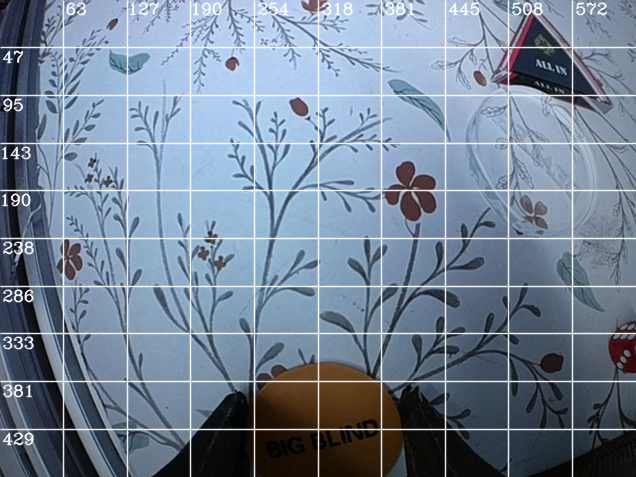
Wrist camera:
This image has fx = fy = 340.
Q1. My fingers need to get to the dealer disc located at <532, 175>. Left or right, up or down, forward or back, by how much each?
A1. 7.9 centimeters to the right, 6.1 centimeters up and 4.6 centimeters forward from the fingertips.

